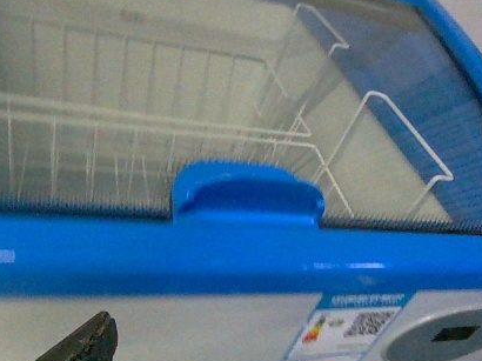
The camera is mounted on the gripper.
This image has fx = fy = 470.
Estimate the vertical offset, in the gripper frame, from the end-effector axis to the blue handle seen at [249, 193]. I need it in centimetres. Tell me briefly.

You'd move 2.9 cm down.

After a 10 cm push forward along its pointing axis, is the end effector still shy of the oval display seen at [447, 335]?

Yes.

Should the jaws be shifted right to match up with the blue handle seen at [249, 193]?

No.

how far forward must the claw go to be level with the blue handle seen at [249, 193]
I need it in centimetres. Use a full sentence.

The axial distance from the jaws to the blue handle seen at [249, 193] is 13.5 cm.

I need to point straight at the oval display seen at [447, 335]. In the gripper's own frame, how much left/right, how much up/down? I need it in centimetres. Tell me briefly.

Shift 12.4 cm right and 15.7 cm down.

